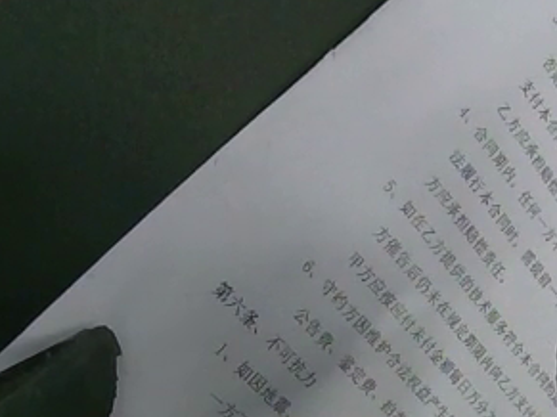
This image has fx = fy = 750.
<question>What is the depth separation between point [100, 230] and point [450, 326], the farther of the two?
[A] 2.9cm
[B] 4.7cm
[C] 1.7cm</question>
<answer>[A]</answer>
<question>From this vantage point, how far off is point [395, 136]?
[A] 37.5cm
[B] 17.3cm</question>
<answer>[B]</answer>
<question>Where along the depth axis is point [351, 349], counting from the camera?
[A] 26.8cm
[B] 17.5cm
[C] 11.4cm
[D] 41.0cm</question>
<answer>[B]</answer>
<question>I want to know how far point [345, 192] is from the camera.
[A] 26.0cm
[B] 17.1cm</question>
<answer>[B]</answer>
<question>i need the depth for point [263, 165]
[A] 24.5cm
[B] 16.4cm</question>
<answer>[B]</answer>
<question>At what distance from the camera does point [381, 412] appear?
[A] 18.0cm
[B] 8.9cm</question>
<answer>[A]</answer>
